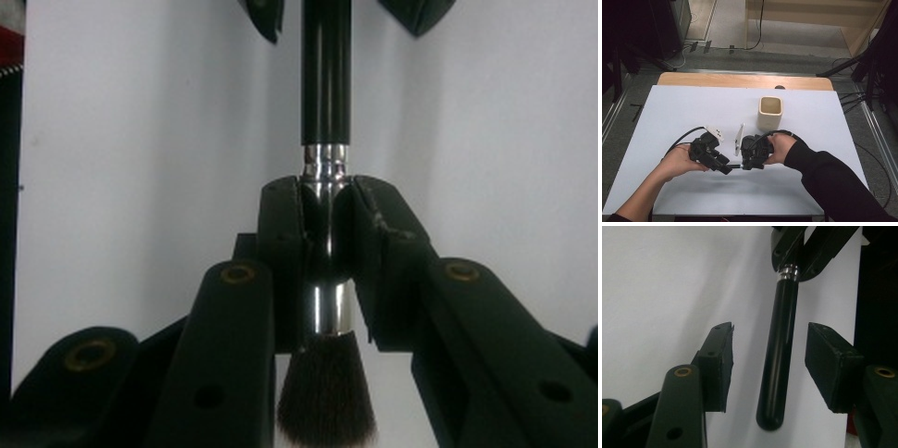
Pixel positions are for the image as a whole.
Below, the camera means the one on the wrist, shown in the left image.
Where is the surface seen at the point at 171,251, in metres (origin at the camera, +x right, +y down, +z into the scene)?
(-0.051, 0.011, 0.160)

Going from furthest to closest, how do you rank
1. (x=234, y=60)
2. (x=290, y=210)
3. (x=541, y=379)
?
(x=234, y=60) > (x=290, y=210) > (x=541, y=379)

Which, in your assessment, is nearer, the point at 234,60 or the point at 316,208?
the point at 316,208

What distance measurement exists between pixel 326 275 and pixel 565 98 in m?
0.12

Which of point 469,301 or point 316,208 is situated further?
point 316,208

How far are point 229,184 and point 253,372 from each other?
113 mm

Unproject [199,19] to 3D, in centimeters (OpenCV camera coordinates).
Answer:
(-3.8, -7.9, 15.5)

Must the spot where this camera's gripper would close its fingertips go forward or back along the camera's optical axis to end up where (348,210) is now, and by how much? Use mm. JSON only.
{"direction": "back", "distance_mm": 23}

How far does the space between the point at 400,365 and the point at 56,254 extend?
0.472 ft

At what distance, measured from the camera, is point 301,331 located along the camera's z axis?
7.8cm

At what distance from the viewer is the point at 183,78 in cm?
15.7

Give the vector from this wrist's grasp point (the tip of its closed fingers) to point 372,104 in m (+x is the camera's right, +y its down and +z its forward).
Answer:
(0.019, -0.051, 0.038)

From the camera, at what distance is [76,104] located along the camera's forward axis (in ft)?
0.53

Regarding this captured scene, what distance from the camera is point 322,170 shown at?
0.280 ft

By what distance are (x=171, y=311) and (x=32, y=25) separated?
127mm

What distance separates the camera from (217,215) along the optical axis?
158 millimetres

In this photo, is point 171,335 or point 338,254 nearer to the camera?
point 171,335

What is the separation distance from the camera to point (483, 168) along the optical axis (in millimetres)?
148

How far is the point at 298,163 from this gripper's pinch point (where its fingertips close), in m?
0.05

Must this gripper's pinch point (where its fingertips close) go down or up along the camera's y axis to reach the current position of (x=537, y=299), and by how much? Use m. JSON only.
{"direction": "down", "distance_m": 0.021}

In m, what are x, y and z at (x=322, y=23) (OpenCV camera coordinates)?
(0.005, -0.041, 0.083)

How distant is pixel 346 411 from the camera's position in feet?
0.28

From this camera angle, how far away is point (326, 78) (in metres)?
0.08

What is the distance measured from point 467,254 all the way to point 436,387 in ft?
0.30

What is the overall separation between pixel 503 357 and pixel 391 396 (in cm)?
11.2

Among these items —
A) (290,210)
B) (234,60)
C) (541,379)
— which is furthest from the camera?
(234,60)

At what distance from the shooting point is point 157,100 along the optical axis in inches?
6.22
